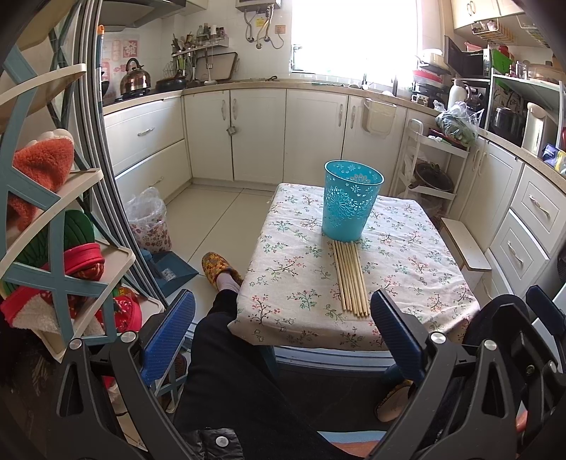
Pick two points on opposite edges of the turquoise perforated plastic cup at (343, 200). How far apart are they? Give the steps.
Real size ≈ 11.2 cm
Opposite edges: (323, 200), (374, 202)
Apparent size = √((374 - 323)² + (202 - 200)²) = 51 px
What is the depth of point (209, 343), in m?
0.321
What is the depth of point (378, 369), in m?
0.619
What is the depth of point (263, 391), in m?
0.252
